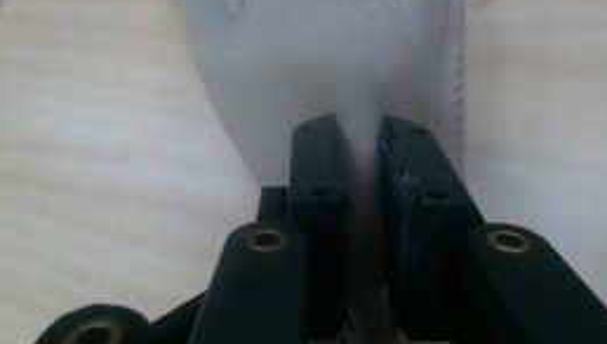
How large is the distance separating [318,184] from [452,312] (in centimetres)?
2.8

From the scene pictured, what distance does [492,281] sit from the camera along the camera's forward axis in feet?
0.21

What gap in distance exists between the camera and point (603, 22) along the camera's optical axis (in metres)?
0.19

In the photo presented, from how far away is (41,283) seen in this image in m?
0.17

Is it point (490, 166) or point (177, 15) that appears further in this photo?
point (177, 15)

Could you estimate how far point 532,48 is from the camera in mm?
187

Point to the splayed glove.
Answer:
(325, 34)

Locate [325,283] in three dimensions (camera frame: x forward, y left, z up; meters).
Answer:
(0.080, -0.003, -0.017)

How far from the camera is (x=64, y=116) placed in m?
0.19

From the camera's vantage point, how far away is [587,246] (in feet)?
0.51

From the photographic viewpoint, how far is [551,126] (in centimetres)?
17.3

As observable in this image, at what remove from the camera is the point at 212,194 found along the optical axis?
0.17 meters

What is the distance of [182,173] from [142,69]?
0.166ft

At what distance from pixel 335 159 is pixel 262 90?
0.281 feet

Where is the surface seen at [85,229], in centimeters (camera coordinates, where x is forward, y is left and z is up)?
(17.3, 7.3, -1.9)

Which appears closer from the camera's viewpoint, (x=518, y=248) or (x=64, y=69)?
(x=518, y=248)

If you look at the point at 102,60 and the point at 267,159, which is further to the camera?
the point at 102,60

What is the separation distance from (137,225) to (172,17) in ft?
0.30
